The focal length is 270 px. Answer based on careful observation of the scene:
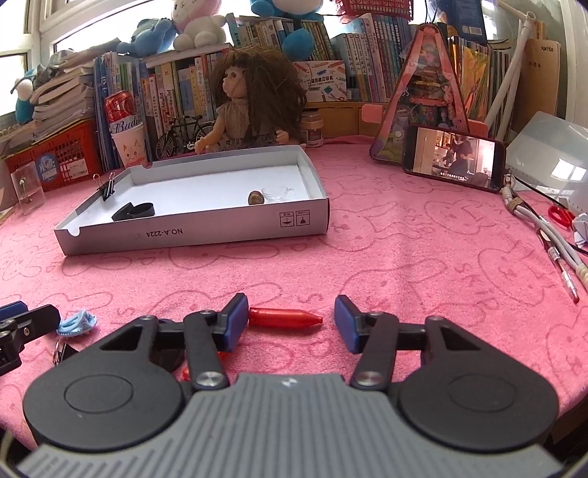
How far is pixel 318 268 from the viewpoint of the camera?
211 millimetres

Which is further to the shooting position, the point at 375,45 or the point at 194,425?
the point at 375,45

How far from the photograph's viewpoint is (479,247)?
0.216m

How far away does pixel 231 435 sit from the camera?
0.039 meters

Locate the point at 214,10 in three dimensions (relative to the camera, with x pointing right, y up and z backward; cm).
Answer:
(-19.0, 55.8, -49.6)

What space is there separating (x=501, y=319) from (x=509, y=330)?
0.43 inches

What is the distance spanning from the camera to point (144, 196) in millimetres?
365

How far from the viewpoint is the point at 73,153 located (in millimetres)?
503

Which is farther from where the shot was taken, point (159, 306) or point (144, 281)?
point (144, 281)

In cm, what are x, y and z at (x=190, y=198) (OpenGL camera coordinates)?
(-13.3, 4.8, -34.5)

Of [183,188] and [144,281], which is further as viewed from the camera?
[183,188]

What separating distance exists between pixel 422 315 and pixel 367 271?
5.9 centimetres

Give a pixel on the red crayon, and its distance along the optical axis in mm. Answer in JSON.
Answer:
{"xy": [285, 316], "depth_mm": 156}

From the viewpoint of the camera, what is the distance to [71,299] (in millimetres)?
180

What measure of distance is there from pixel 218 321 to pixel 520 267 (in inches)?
9.87

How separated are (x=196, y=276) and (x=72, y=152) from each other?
603 millimetres

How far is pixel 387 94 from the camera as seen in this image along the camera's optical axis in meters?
0.570

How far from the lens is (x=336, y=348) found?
0.147 metres
